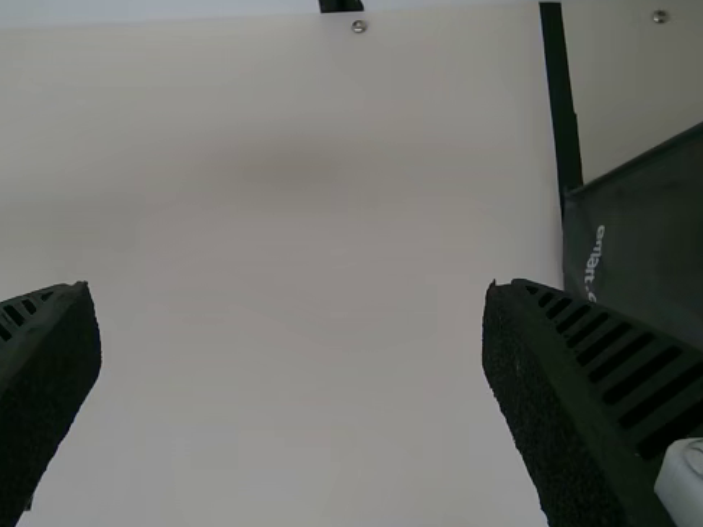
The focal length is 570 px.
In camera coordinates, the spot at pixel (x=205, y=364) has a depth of 420 millimetres.
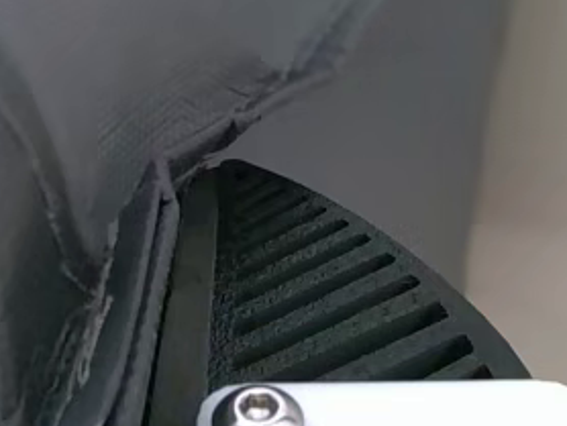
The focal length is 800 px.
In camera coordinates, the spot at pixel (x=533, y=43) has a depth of 366 millimetres.
